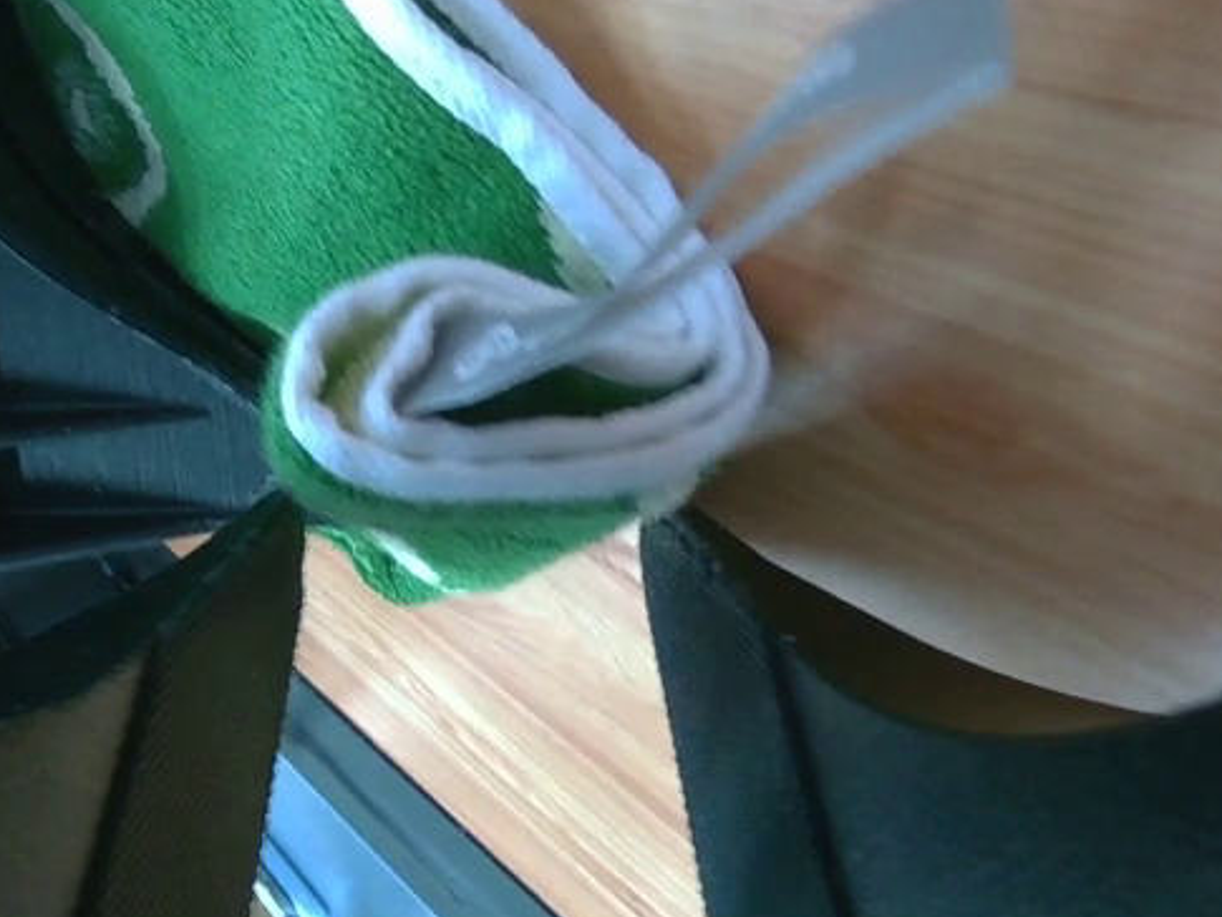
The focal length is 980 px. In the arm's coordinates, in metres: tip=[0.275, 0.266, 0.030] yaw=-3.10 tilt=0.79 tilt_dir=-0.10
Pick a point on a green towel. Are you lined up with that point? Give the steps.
Green towel: at (301, 94)
Where the gripper would land, going straight down: (564, 449)
Gap right in the image ≈ -0.040 m
Gap up in the image ≈ 0.054 m
Image right, in the arm's axes = (cos(yaw), sin(yaw)) = (cos(-3.10), sin(-3.10)) = (-0.999, -0.042)
Image up, in the arm's axes = (-sin(yaw), cos(yaw)) = (0.042, -0.999)
Move = gap right × image right + gap up × image up = -0.040 × (-0.999, -0.042) + 0.054 × (0.042, -0.999) = (0.042, -0.052) m
Target = tip + move = (0.275, 0.266) + (0.042, -0.052) = (0.317, 0.214) m
Distance to move = √(0.042² + (-0.052)²) = 0.067 m
Lined up (within 0.02 m)? 0.067 ≥ 0.02, so no
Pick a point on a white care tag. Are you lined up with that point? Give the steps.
White care tag: at (928, 56)
Where the gripper would land, going straight down: (564, 449)
Gap right in the image ≈ 0.039 m
Gap up in the image ≈ 0.081 m
Image right, in the arm's axes = (cos(yaw), sin(yaw)) = (cos(-3.10), sin(-3.10)) = (-0.999, -0.042)
Image up, in the arm's axes = (-sin(yaw), cos(yaw)) = (0.042, -0.999)
Move = gap right × image right + gap up × image up = 0.039 × (-0.999, -0.042) + 0.081 × (0.042, -0.999) = (-0.036, -0.083) m
Target = tip + move = (0.275, 0.266) + (-0.036, -0.083) = (0.239, 0.183) m
Distance to move = √((-0.036)² + (-0.083)²) = 0.090 m
Lined up (within 0.02 m)? 0.090 ≥ 0.02, so no
